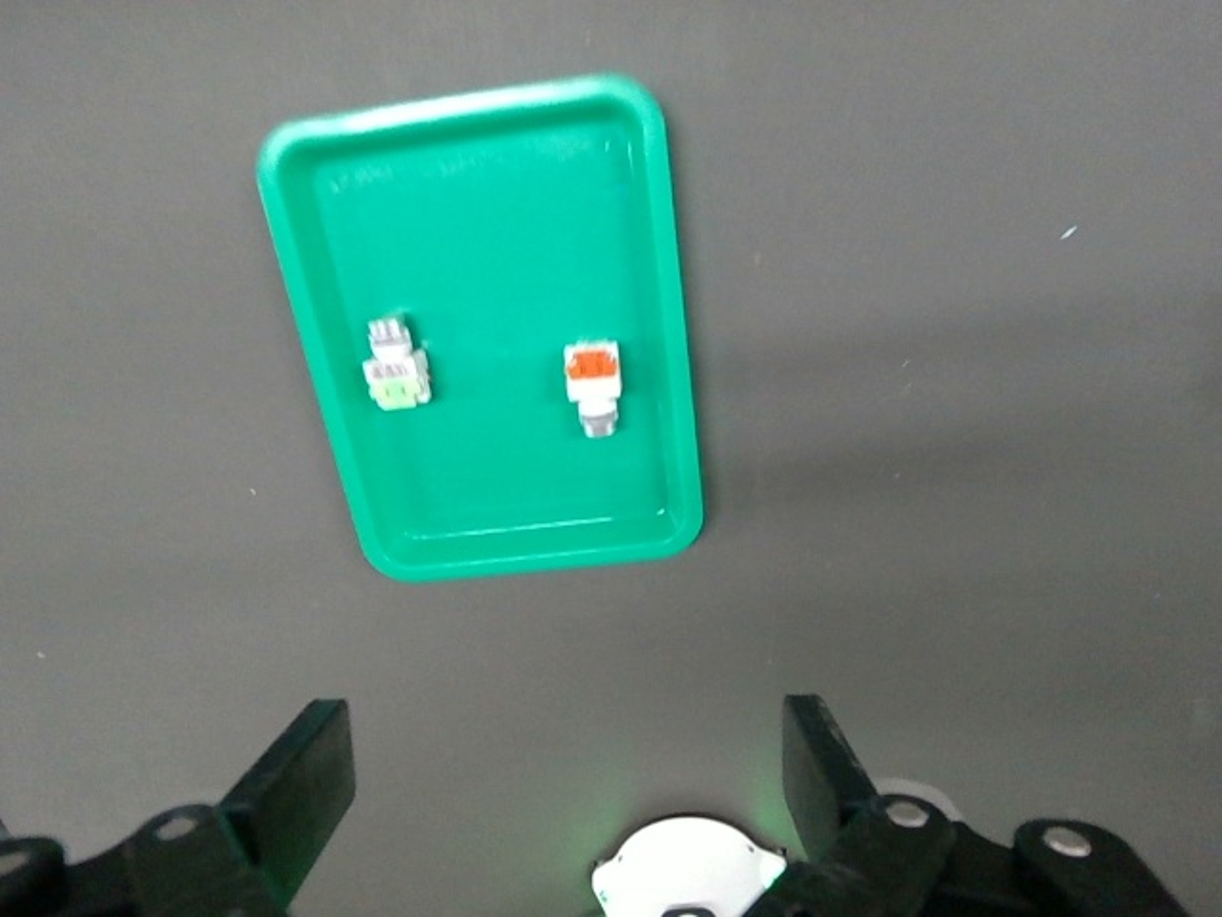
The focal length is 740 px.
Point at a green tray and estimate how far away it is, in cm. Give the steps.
Position in the image: (503, 218)
Endpoints: (454, 98), (516, 570)
Size in the image = √((516 − 454)² + (570 − 98)²) = 476 px
Real size ≈ 33.1 cm
Depth = focal length × real size ÷ size in the image = 740 × 33.1 ÷ 476 = 51.5 cm
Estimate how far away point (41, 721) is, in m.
0.68
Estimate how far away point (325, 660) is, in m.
0.64
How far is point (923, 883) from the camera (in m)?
0.09
